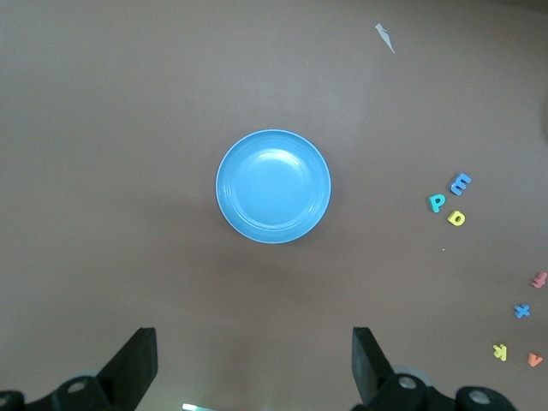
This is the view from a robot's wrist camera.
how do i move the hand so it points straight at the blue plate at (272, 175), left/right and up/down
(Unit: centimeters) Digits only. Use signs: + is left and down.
(-0.3, -8.5)

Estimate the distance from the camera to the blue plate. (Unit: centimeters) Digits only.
58.4

